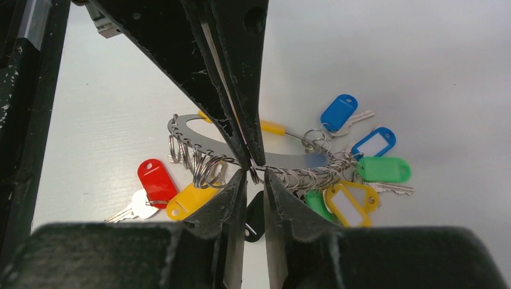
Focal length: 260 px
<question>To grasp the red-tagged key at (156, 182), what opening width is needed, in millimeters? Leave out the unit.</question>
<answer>22</answer>
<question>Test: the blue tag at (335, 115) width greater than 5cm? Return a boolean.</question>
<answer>False</answer>
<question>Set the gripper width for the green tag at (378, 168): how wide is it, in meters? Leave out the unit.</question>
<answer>0.022</answer>
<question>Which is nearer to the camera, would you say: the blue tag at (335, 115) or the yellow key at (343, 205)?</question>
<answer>yellow key</answer>
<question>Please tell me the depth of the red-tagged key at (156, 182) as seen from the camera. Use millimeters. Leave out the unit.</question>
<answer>217</answer>
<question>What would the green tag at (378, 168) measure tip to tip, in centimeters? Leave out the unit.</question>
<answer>4.7</answer>
